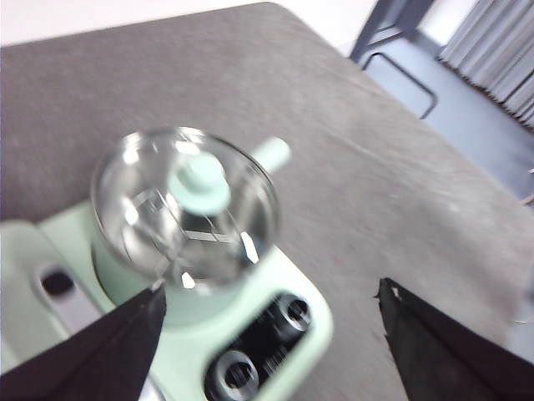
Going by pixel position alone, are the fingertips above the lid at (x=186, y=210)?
no
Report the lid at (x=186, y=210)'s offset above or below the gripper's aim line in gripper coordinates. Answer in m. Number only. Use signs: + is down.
0.048
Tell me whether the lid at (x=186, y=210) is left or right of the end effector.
left
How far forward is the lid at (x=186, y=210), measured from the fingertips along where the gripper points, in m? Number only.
0.192
